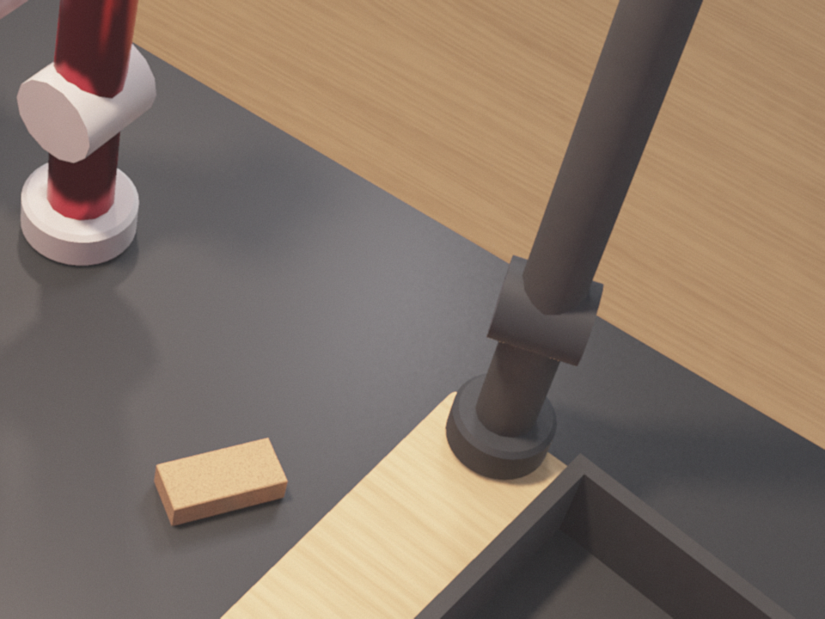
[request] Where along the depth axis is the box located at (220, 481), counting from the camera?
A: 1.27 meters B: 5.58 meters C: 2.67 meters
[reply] A: 1.27 meters
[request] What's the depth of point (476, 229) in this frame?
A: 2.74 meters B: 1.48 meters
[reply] A: 2.74 meters
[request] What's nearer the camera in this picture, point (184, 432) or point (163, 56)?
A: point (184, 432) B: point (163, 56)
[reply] A: point (184, 432)
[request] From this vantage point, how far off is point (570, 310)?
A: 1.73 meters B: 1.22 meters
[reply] B: 1.22 meters
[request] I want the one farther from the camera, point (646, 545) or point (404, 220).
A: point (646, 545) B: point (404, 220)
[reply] B: point (404, 220)
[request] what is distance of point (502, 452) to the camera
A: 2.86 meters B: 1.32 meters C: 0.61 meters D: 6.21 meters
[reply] B: 1.32 meters
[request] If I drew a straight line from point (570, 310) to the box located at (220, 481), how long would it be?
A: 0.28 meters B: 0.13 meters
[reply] A: 0.28 meters
